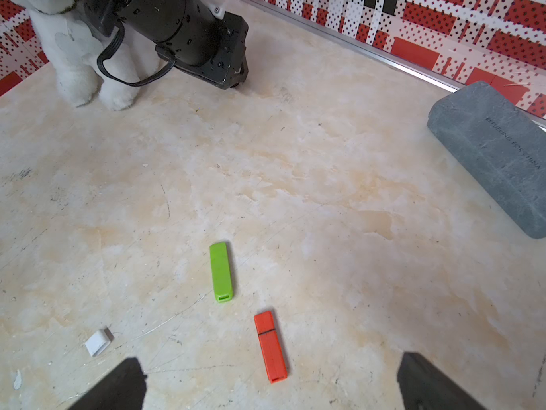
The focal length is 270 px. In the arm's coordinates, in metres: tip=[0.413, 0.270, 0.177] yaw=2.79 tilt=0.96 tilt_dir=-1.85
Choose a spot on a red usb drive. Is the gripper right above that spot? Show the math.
Red usb drive: pixel (265, 323)
Where the gripper would land: (288, 380)
Offset right in the picture ≈ -0.019 m
Offset up in the picture ≈ 0.044 m
Picture right, in the arm's axes = (cos(yaw), sin(yaw)) = (cos(2.79), sin(2.79)) = (-0.939, 0.344)
Picture up, in the arm's axes = (-sin(yaw), cos(yaw)) = (-0.344, -0.939)
Move = offset right · picture right + offset up · picture up = -0.019 · (-0.939, 0.344) + 0.044 · (-0.344, -0.939) = (0.003, -0.048) m
Goal = tip + move = (0.413, 0.270) + (0.003, -0.048) = (0.416, 0.222) m
Distance to move = √(0.003² + (-0.048)²) = 0.048 m
Lined up (within 0.02 m)? 0.048 ≥ 0.02, so no
